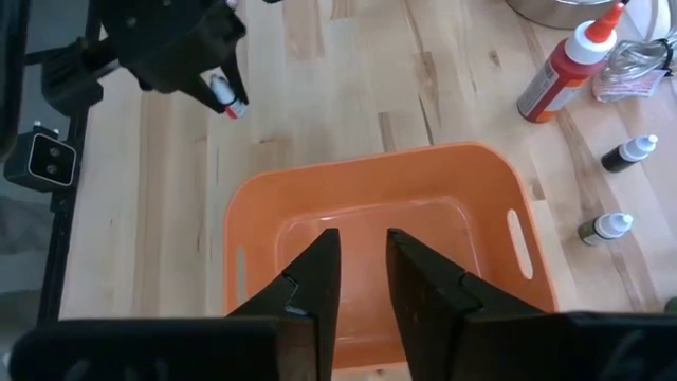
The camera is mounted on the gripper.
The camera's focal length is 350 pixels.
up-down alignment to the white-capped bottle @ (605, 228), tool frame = 6.2 centimetres down.
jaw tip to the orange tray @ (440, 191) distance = 20.3 centimetres.
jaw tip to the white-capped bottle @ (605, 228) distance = 24.4 centimetres.
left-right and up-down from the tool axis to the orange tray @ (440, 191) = 7.8 centimetres right; 5.0 centimetres down.
